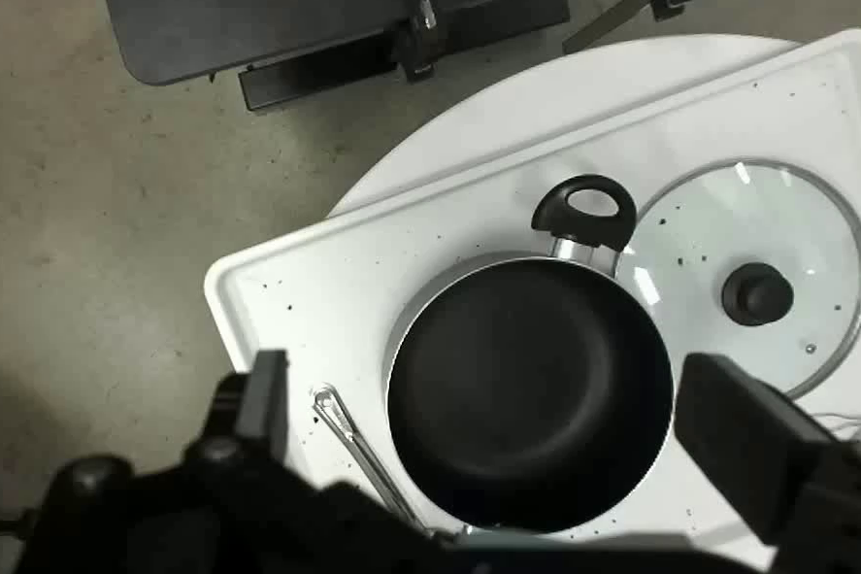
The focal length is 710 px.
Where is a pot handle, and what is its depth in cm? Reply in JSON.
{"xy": [558, 219], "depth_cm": 58.8}
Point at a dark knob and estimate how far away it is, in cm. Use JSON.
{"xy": [756, 296], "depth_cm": 67.6}
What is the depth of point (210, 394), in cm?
156.2
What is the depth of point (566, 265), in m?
0.620
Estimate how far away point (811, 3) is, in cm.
143.9
